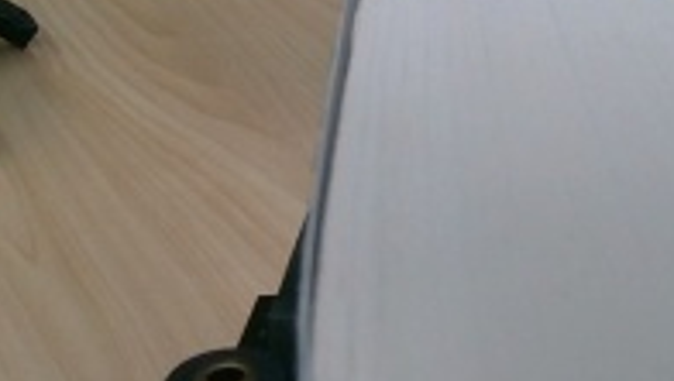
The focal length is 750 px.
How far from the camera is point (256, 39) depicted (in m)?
0.46

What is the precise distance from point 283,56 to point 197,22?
6.1 centimetres

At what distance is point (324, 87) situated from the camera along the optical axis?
43.2 cm

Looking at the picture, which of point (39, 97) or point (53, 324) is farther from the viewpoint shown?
point (39, 97)

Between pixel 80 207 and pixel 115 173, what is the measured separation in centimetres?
2.5

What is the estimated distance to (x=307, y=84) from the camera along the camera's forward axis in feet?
1.42

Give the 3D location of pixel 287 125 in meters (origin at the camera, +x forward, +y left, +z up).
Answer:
(0.416, 0.026, 0.036)

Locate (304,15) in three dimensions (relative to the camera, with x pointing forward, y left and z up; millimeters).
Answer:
(471, 19, 109)

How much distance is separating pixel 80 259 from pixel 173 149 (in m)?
0.07

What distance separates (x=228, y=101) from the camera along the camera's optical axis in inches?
16.84

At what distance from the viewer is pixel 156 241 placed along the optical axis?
14.67 inches

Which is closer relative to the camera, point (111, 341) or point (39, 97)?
point (111, 341)

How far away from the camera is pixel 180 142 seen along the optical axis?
0.41m

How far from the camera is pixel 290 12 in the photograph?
0.47 metres

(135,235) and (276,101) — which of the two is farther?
(276,101)

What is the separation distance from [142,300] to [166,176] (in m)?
0.07

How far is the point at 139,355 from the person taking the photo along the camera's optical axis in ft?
1.10
